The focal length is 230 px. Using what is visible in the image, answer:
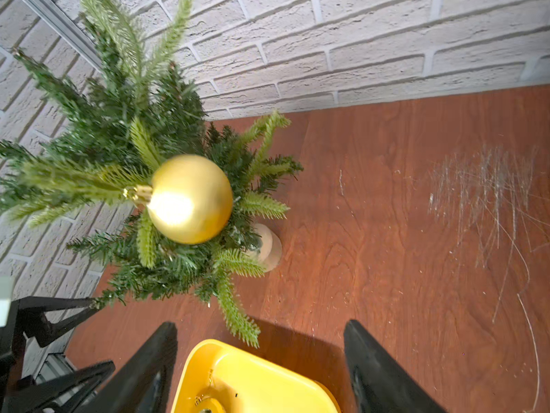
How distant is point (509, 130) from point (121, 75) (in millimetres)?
520

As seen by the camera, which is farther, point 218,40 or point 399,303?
point 218,40

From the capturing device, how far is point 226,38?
49.4 cm

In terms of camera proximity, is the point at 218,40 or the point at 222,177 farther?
the point at 218,40

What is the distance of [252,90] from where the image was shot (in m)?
0.60

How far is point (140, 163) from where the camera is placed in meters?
0.19

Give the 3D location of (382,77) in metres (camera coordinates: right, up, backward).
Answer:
(0.213, 0.240, -0.471)

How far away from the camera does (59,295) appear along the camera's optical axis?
0.61 meters

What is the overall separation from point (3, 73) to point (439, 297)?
94.2 cm

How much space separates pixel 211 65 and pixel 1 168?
1.765 ft

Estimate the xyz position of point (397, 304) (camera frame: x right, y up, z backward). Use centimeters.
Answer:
(17.2, -13.0, -34.2)

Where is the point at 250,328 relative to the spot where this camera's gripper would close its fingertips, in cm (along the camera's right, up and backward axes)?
(-1.4, -3.9, -8.4)

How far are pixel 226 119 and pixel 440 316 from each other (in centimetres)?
64.7

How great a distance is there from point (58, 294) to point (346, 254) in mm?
763

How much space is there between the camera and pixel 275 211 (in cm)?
22.0

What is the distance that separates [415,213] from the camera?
1.244ft

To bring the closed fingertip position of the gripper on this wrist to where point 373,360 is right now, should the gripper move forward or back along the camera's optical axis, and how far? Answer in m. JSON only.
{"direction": "back", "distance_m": 0.022}

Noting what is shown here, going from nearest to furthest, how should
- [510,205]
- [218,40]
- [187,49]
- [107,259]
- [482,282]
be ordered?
1. [107,259]
2. [482,282]
3. [510,205]
4. [218,40]
5. [187,49]

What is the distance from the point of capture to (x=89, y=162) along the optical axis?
7.10 inches

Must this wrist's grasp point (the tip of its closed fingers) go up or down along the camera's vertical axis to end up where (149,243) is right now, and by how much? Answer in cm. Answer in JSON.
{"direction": "up", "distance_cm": 2.4}

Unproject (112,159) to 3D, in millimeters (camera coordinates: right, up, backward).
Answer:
(-137, 37, -187)

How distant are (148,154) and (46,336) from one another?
29.5 centimetres

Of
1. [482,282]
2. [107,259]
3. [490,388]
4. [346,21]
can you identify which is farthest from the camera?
[346,21]

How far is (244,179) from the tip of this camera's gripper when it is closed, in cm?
16.4

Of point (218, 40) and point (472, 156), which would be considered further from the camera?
point (218, 40)

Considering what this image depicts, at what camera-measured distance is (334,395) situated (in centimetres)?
33.1

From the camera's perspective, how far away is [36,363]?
1.816 ft
